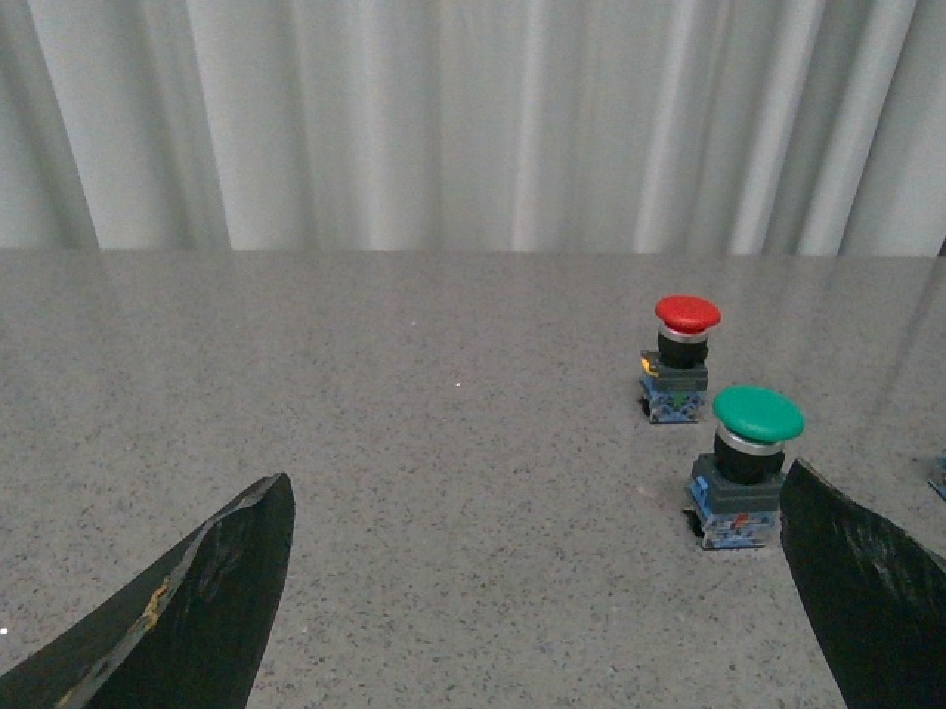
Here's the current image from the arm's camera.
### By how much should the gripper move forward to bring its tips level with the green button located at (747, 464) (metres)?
0.127 m

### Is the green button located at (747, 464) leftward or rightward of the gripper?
Right

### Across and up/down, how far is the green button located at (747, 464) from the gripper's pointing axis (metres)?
Right by 0.114 m, down by 0.105 m

